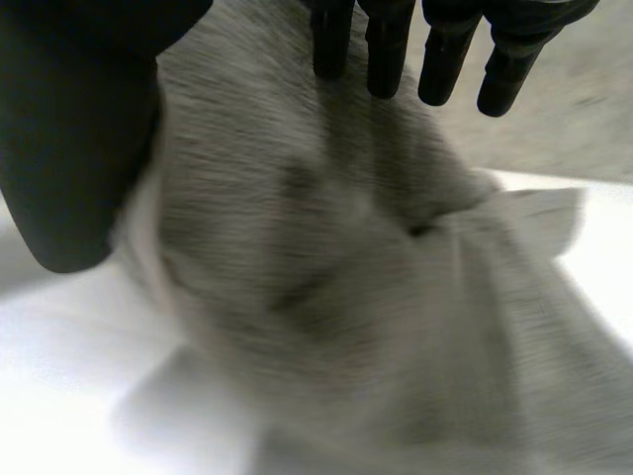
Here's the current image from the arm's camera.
**Say the depth of pixel (611, 147).**
550 mm

**Report the depth value at pixel (630, 97).**
525 mm

**Measure pixel (509, 147) to pixel (460, 140), straight line.**
73 mm

**Along the viewing direction, how far away is pixel (576, 78)?**
535 mm

**Compute the depth difference, pixel (460, 140) minus pixel (627, 194).**
118 mm

**Find out if pixel (509, 147) is farther than 400 mm from the camera
True or false?**
true

